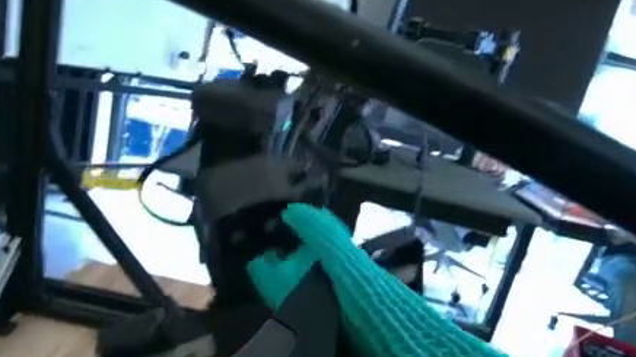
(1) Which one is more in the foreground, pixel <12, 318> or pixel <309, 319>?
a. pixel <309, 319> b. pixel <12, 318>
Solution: a
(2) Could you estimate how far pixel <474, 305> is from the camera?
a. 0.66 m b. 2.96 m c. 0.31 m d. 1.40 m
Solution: b
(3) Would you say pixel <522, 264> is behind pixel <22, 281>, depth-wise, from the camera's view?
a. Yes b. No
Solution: a
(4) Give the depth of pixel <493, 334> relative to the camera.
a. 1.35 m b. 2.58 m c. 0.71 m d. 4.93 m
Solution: b
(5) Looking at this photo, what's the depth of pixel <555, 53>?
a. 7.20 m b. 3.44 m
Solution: b
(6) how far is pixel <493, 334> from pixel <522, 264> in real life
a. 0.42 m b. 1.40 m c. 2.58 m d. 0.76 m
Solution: a
